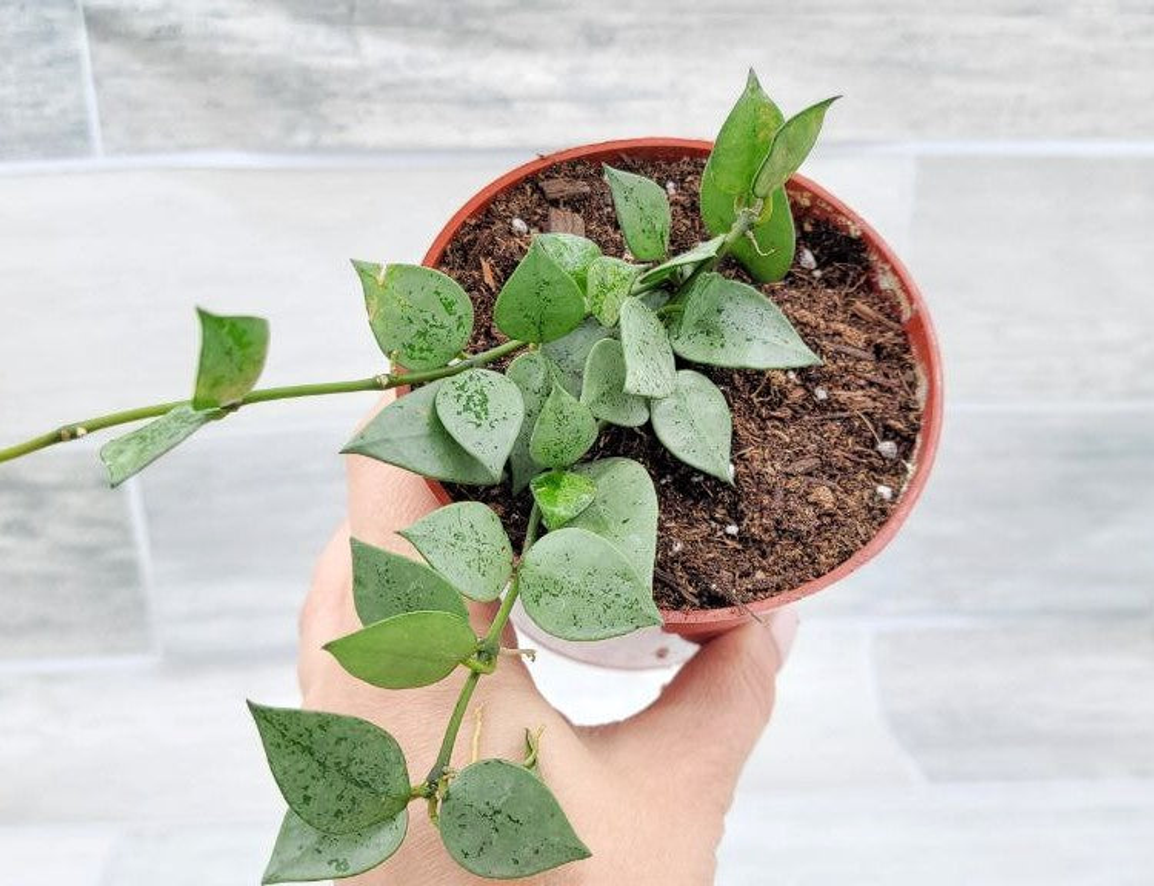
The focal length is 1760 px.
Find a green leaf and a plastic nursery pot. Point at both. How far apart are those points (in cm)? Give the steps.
Green leaf: at (333, 768), depth ≈ 30.8 cm
Plastic nursery pot: at (927, 393), depth ≈ 38.1 cm
Offset in the image plane ≈ 13.7 cm
Depth offset = 38.1 - 30.8 = 7.3 cm
Straight-line distance = √(offset in the image plane² + depth offset²) = √(13.7² + 7.3²) = 15.5 cm
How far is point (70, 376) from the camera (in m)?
0.549
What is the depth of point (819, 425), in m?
0.382
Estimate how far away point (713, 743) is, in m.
0.429
